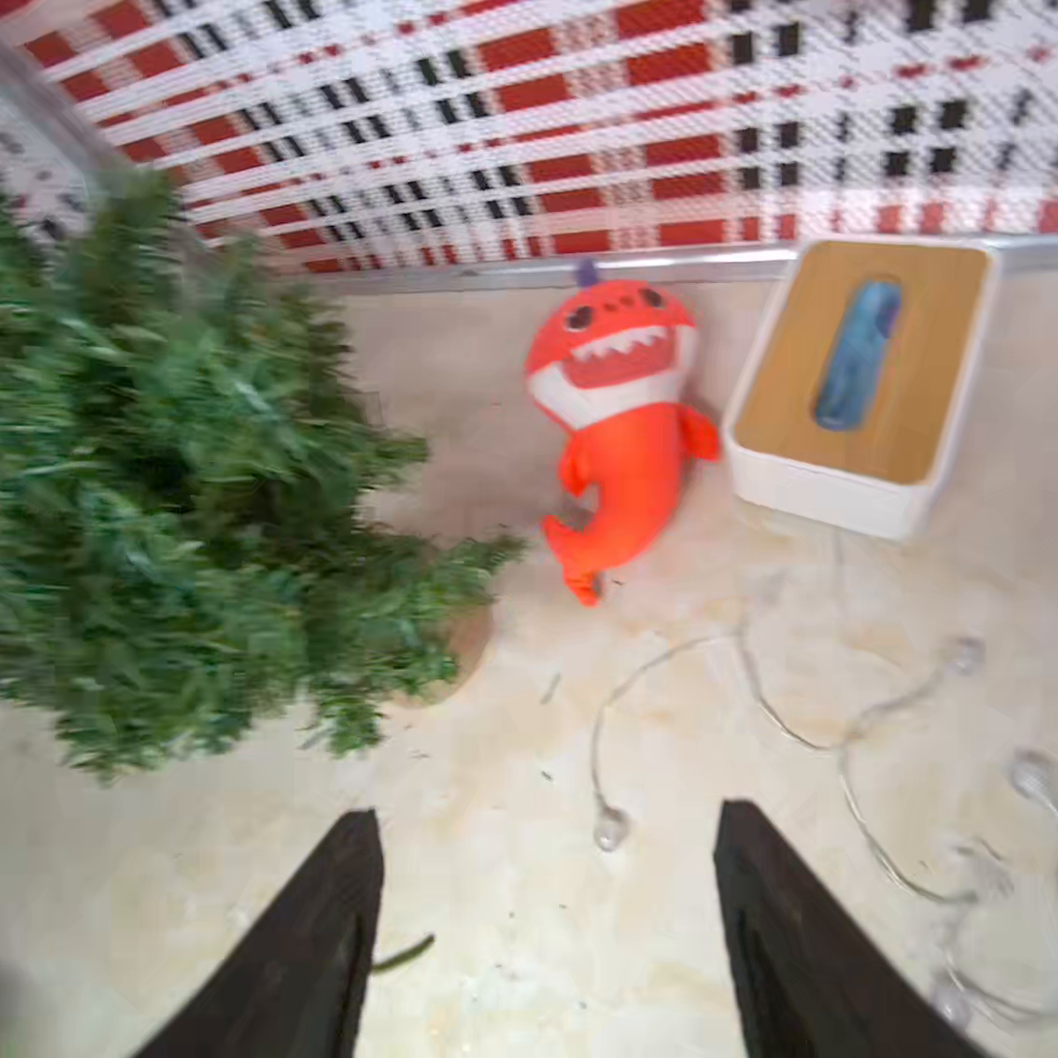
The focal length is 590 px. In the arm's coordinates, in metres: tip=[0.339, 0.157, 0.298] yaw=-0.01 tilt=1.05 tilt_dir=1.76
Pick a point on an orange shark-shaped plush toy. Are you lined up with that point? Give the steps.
Orange shark-shaped plush toy: pixel (614, 350)
Spot straight below the gripper: (717, 898)
Error right in the picture ≈ -0.015 m
Error up in the picture ≈ 0.299 m
Picture right, in the arm's axes = (cos(yaw), sin(yaw)) = (cos(-0.01), sin(-0.01)) = (1.000, -0.010)
Picture up, in the arm's axes = (-sin(yaw), cos(yaw)) = (0.010, 1.000)
Move = error right × picture right + error up × picture up = -0.015 × (1.000, -0.010) + 0.299 × (0.010, 1.000) = (-0.012, 0.299) m
Target = tip + move = (0.339, 0.157) + (-0.012, 0.299) = (0.327, 0.456) m
Length of the move = √((-0.012)² + 0.299²) = 0.299 m
Lined up (within 0.02 m)? 0.299 ≥ 0.02, so no
